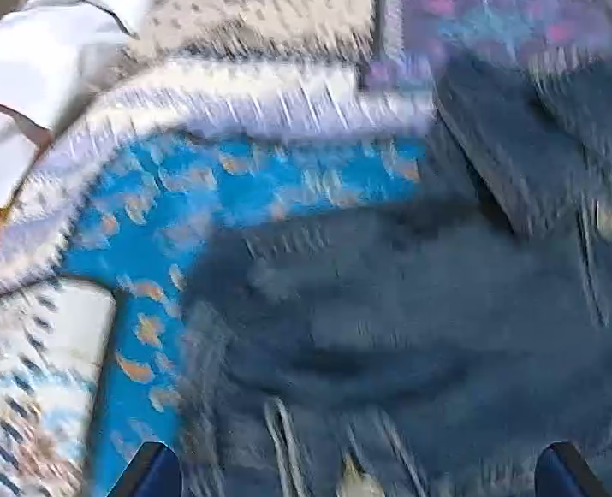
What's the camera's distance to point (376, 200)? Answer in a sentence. Measured from the camera, point (376, 200) is 28.2 cm away.
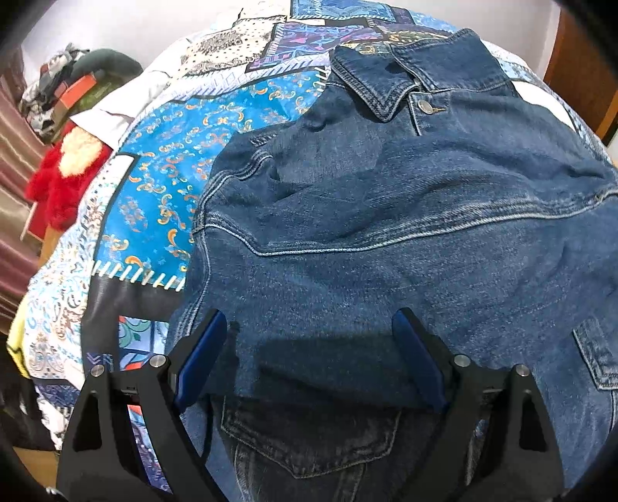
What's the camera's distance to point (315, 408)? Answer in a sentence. Measured from the camera, point (315, 408) is 11.1 cm away.
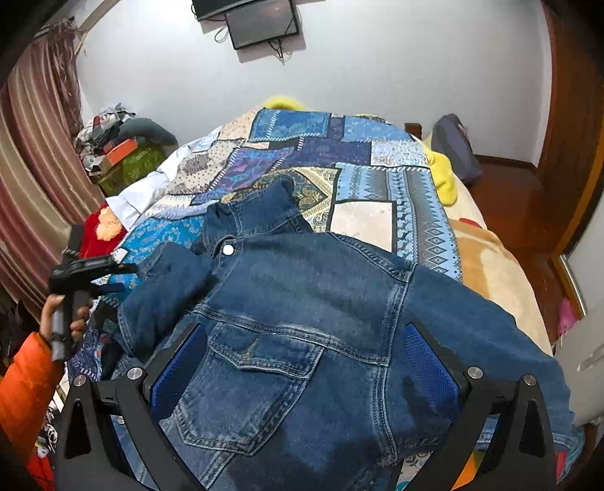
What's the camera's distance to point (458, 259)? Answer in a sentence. Measured from the camera, point (458, 259) is 23.5 cm away.
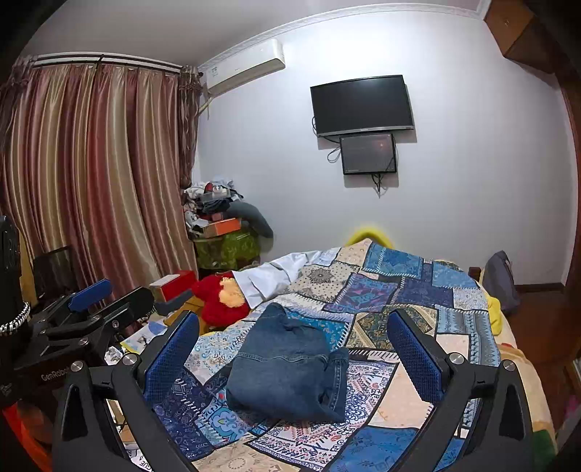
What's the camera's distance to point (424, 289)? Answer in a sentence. Measured from the camera, point (424, 289) is 66.9 cm away.
